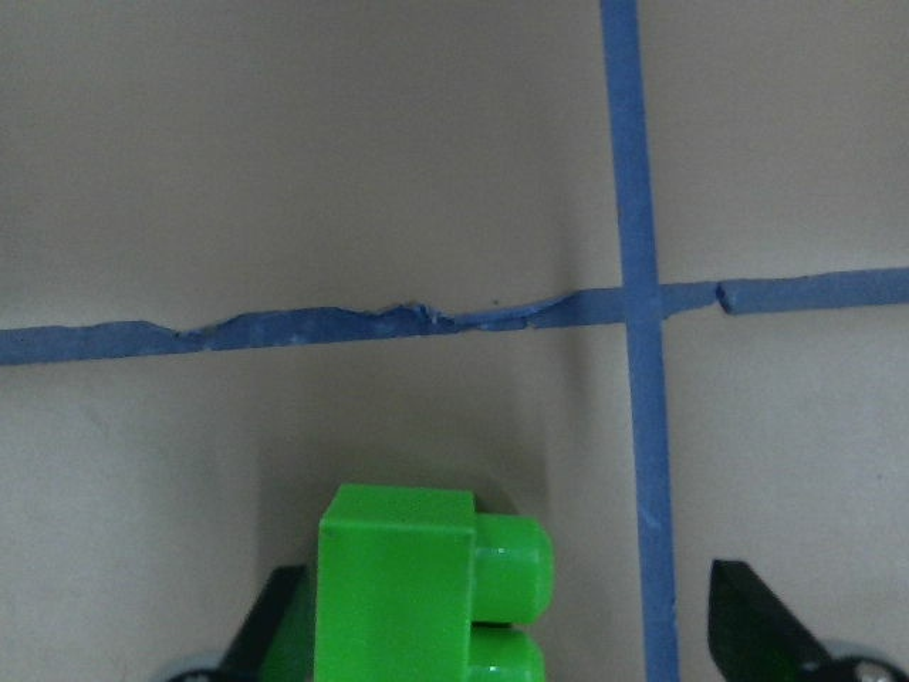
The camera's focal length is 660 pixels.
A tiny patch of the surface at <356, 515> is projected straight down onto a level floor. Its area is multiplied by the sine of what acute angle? 5 deg
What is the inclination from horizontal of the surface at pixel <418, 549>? 3 deg
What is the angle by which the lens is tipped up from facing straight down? 4 deg
